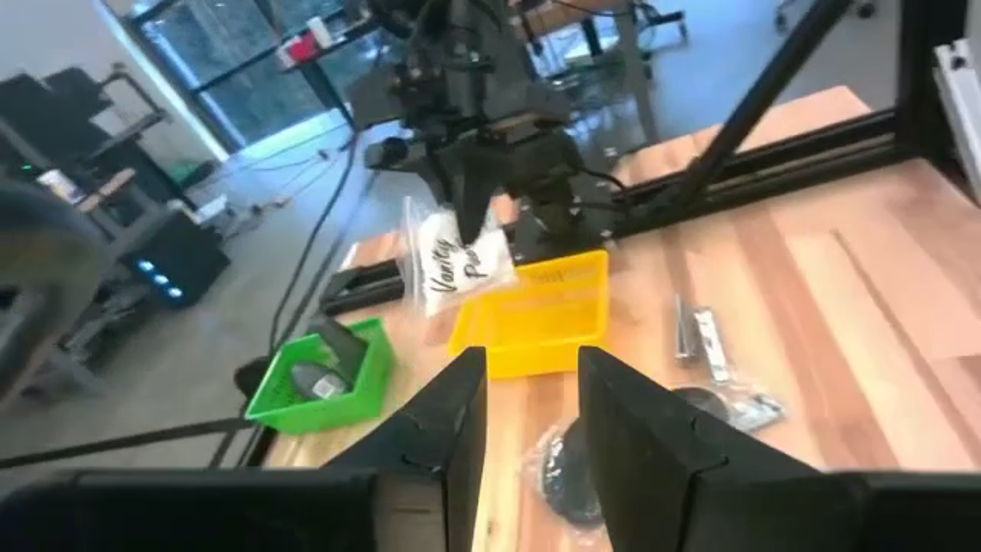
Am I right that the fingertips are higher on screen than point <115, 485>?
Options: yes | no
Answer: yes
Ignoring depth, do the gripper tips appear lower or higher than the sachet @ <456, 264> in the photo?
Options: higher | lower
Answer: lower
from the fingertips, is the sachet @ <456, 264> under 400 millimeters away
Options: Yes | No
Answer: Yes
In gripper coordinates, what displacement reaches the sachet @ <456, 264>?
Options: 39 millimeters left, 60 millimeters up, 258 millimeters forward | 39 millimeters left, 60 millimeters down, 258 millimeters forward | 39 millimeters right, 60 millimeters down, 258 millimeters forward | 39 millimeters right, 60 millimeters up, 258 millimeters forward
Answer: 39 millimeters left, 60 millimeters down, 258 millimeters forward
